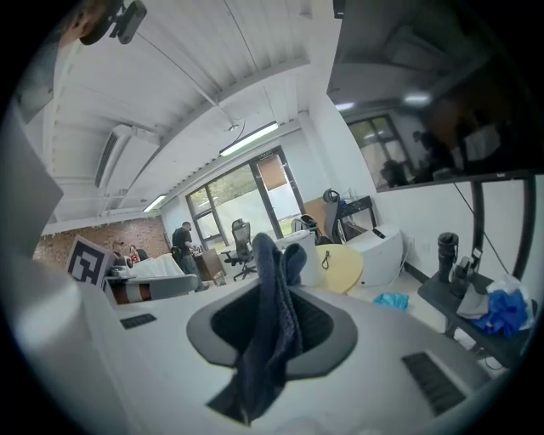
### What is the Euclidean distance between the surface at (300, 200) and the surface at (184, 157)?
Approximately 9.3 feet.

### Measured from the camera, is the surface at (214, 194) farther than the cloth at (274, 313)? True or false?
true

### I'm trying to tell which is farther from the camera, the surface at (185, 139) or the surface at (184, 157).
I think the surface at (184, 157).

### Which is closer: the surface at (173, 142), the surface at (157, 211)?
It looks like the surface at (173, 142) is nearer.

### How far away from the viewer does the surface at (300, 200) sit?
Roughly 9.9 feet.

